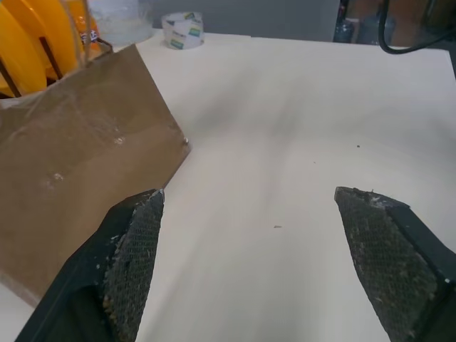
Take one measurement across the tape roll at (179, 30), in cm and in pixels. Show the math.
Actual size ≈ 9.0 cm
Edge pixels: (163, 32), (203, 29)
Apparent size = √((203 - 163)² + (32 - 29)²) = 40 px
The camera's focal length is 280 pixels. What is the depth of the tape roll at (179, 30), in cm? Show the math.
Distance from the camera = focal length · actual size / apparent size = 280 · 9.0 / 40 = 63.0 cm
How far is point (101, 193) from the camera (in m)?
0.226
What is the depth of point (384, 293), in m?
0.074
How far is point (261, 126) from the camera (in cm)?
36.6
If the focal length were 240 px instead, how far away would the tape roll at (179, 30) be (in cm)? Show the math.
Distance from the camera = focal length · actual size / apparent size = 240 · 9.0 / 40 = 54.0 cm
